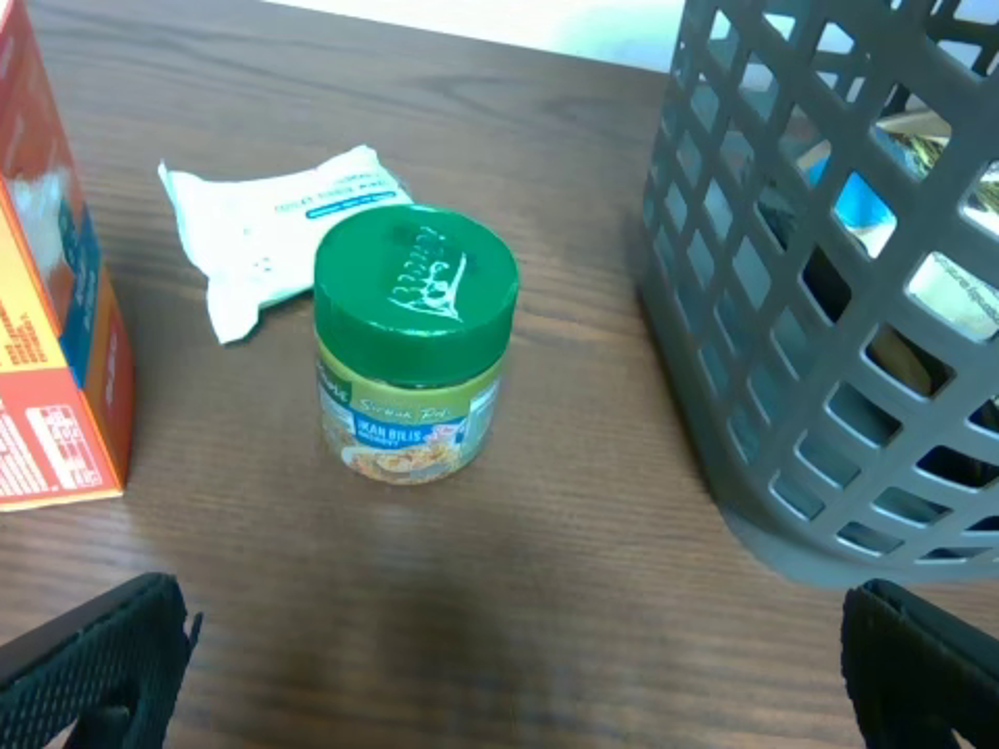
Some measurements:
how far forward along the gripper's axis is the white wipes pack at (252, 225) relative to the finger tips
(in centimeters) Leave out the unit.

21.6

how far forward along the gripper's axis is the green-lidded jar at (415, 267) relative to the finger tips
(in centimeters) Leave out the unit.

13.7

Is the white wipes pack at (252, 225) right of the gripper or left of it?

left

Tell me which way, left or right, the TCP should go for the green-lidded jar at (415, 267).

left

